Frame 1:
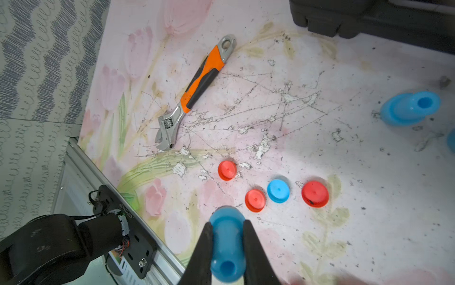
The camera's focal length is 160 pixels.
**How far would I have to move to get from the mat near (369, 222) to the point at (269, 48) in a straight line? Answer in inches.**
8.3

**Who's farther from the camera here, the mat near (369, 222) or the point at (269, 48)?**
point at (269, 48)

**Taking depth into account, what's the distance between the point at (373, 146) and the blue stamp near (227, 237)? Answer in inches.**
6.6

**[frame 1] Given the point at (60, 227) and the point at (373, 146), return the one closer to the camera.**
point at (373, 146)

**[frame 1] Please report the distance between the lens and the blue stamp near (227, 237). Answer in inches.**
3.3

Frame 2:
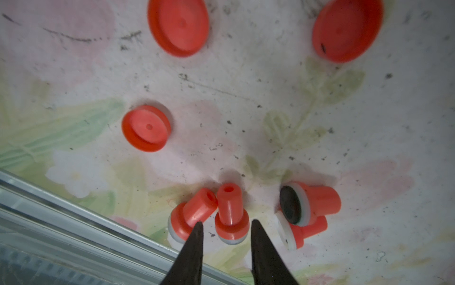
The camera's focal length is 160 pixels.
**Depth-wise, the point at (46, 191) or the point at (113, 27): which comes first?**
point at (113, 27)

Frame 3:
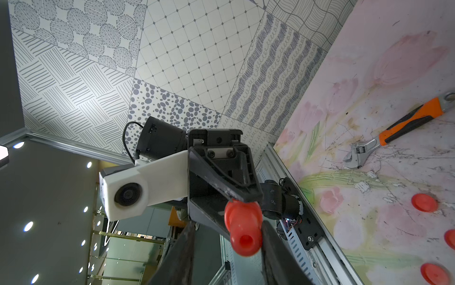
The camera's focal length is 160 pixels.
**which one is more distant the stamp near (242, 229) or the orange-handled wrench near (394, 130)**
orange-handled wrench

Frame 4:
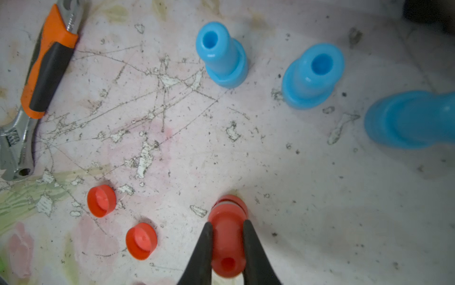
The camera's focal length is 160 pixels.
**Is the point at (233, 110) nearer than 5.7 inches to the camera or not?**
yes

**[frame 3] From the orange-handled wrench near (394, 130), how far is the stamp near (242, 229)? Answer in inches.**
15.4

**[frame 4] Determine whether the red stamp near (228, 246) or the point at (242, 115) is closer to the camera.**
red stamp near (228, 246)

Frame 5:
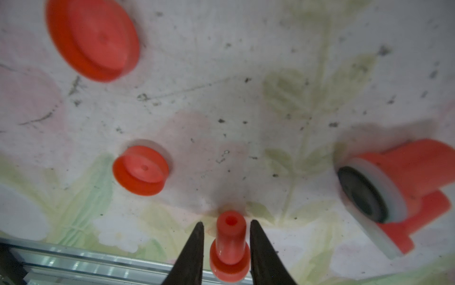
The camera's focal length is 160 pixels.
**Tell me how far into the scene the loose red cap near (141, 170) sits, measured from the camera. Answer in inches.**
3.4

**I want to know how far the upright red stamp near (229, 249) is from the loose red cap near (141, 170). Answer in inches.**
2.5

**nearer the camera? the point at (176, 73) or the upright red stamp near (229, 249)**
point at (176, 73)

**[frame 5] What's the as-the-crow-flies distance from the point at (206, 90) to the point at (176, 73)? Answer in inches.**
0.5

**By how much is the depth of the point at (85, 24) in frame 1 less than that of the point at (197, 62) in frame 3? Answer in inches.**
6.4

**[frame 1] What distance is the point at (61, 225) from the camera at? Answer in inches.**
9.2

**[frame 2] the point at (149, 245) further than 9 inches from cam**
no

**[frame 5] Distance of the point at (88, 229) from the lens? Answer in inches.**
4.8

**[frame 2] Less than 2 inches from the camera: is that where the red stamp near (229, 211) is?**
no

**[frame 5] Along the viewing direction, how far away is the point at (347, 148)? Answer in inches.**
3.0

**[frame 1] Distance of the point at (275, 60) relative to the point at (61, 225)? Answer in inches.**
14.7

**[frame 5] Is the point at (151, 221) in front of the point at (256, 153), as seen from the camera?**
no

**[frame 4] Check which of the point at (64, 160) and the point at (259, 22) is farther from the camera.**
point at (64, 160)

